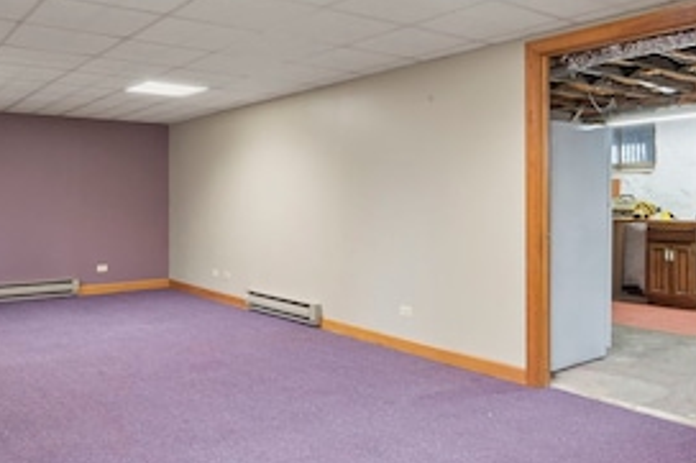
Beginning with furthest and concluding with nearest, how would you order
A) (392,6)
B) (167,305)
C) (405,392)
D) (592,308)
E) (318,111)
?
(167,305)
(318,111)
(592,308)
(405,392)
(392,6)

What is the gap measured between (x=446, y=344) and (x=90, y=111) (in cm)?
532

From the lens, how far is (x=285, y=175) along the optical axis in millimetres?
7273

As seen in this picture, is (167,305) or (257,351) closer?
(257,351)

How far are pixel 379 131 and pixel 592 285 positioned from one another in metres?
2.17

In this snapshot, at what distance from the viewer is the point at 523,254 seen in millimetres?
4812

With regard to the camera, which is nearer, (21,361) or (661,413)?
(661,413)

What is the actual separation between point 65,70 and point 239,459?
3.79 meters

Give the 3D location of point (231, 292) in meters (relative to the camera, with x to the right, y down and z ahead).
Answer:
(-1.45, 0.73, 8.24)

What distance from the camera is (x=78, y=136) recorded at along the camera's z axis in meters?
8.75

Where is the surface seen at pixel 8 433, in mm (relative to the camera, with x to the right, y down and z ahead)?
(-1899, 1119, 3717)

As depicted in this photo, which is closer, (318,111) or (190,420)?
(190,420)

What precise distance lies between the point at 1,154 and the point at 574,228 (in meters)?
6.80

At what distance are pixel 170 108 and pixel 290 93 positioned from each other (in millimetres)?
1774

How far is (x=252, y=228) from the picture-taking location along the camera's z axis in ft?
25.7

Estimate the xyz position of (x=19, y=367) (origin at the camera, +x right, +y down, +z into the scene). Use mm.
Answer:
(-2569, 1044, 5168)

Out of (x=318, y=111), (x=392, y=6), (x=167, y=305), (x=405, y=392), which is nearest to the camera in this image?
(x=392, y=6)

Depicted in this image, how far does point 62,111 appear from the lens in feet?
26.6

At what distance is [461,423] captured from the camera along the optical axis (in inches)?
158

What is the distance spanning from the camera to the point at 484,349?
5114 mm

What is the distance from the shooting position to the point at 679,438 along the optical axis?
3.83 meters

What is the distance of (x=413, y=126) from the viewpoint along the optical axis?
568 centimetres

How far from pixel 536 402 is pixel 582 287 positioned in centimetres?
134
